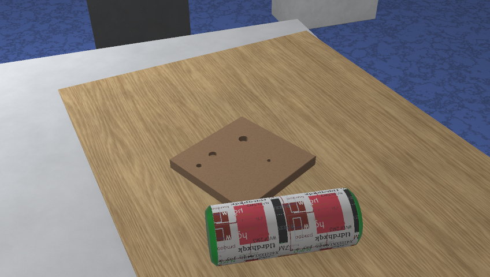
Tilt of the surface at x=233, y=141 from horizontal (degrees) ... 0
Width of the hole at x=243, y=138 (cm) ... 1.1
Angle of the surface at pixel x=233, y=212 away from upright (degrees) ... 88
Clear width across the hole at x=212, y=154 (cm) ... 1.0
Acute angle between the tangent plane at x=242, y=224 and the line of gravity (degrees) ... 60
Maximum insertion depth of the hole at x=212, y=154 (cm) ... 0.4
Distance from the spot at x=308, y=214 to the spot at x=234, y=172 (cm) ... 12.4
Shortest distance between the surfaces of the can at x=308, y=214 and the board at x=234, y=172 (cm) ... 1.6
